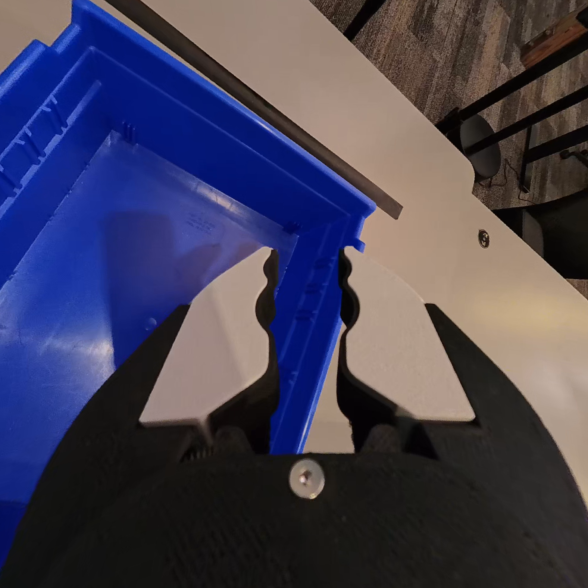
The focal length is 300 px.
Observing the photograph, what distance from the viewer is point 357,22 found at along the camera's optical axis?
644mm

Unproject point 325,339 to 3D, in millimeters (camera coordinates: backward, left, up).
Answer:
(-212, -23, -29)

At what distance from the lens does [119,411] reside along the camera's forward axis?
6.9 centimetres

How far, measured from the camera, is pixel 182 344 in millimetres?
84

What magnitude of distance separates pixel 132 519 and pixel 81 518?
0.011 metres

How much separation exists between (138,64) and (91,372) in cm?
20.9

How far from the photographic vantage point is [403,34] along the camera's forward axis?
55.97 inches

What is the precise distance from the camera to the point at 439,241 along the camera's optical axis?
1.351 ft

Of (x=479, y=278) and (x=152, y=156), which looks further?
(x=479, y=278)

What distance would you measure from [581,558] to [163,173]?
297 mm

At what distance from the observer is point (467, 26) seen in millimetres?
1686

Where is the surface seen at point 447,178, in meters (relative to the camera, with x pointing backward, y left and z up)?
(-0.426, -0.236, 0.179)

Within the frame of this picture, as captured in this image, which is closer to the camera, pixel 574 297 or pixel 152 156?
pixel 152 156

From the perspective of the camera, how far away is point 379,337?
8.3 centimetres

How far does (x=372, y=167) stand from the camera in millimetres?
362

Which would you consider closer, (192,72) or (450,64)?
(192,72)

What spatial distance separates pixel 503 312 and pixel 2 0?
2.332 feet
